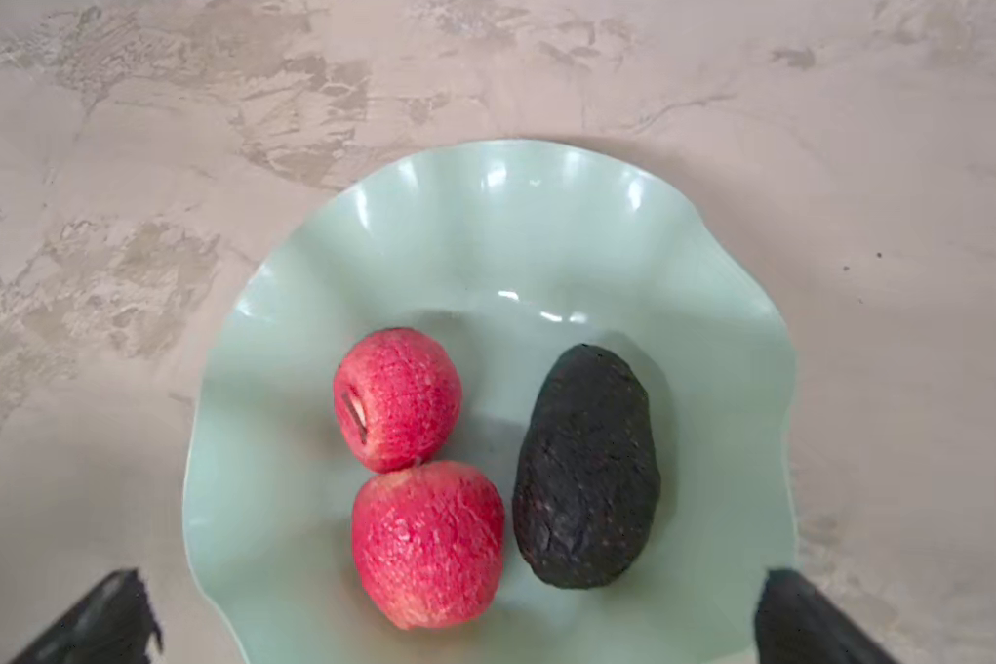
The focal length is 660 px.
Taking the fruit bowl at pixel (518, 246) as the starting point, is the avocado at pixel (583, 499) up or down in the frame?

Down.

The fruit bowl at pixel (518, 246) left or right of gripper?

Right.

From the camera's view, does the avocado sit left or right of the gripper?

Right.

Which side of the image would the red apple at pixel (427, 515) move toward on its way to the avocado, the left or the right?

Right.

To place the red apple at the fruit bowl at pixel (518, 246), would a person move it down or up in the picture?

Up.

